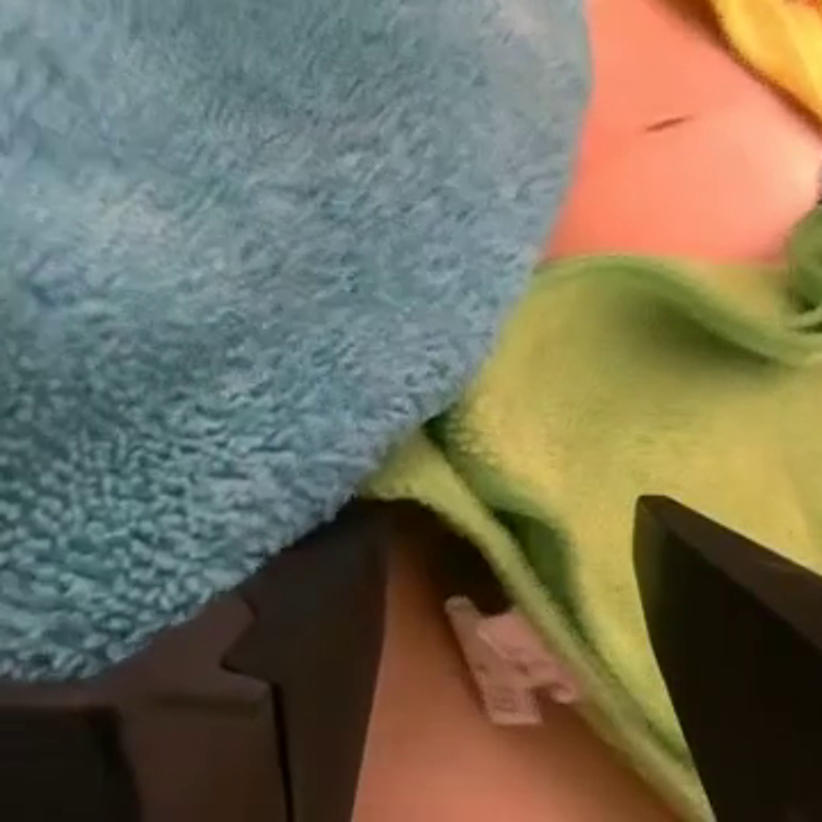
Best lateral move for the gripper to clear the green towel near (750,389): left.
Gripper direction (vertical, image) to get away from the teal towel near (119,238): down.
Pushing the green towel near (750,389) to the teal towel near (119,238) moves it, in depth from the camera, closer
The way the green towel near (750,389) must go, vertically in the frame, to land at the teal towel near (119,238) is up.
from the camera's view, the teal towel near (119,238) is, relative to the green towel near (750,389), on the left.
